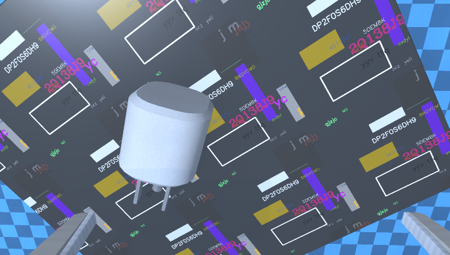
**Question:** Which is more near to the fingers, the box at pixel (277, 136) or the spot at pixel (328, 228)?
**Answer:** box

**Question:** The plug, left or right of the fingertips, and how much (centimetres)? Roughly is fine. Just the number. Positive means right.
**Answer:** -3

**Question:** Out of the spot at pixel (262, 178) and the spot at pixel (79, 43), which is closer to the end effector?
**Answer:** spot at pixel (262, 178)

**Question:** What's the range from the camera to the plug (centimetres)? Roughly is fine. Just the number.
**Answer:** 10

